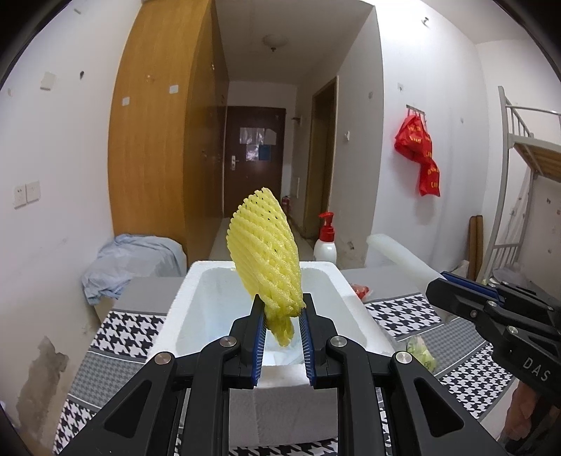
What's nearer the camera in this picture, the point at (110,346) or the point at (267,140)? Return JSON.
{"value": "point at (110,346)"}
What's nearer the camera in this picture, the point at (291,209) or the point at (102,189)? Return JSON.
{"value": "point at (102,189)"}
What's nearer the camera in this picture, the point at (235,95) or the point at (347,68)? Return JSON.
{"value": "point at (347,68)"}
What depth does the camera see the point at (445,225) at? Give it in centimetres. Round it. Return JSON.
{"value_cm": 156}
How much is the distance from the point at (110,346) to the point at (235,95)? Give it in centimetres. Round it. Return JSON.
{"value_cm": 403}
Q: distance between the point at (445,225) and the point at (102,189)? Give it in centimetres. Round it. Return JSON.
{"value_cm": 273}
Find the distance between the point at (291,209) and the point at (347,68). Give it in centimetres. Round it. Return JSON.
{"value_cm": 255}
